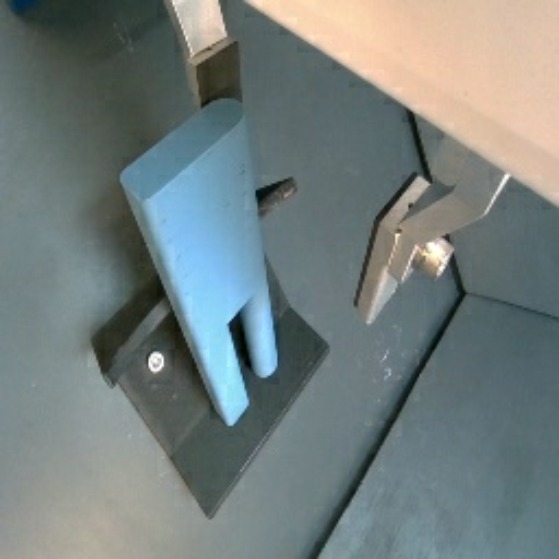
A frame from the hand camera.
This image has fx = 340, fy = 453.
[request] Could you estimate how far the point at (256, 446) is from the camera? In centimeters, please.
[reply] 22.3 cm
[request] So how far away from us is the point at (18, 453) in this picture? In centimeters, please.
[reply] 18.6 cm
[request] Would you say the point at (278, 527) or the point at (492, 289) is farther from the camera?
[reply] the point at (492, 289)
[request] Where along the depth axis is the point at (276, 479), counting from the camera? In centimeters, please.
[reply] 27.7 cm
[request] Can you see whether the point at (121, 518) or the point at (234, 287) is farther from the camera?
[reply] the point at (121, 518)
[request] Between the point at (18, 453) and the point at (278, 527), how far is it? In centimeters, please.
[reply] 19.0 cm
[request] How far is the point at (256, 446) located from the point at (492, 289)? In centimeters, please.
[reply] 32.4 cm
